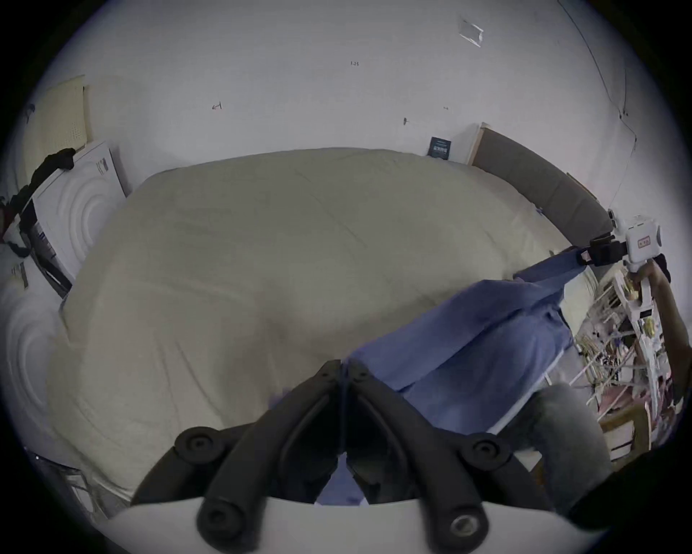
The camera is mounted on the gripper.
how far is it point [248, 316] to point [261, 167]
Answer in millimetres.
608 millimetres
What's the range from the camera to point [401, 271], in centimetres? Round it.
36 centimetres
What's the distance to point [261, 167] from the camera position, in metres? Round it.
0.63 metres
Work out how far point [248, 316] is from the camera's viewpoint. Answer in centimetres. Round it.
27 centimetres
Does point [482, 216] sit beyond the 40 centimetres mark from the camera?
Yes
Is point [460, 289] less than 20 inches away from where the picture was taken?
Yes
